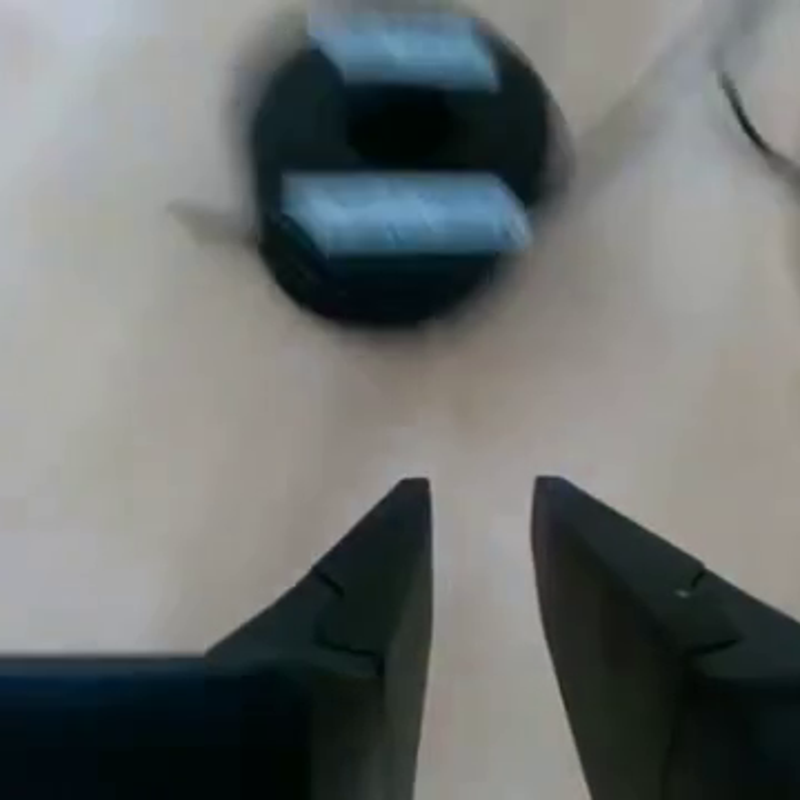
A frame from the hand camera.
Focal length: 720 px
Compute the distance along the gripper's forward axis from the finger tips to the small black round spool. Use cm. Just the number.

6.0

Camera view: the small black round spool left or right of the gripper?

left

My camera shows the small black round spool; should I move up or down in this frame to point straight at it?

up

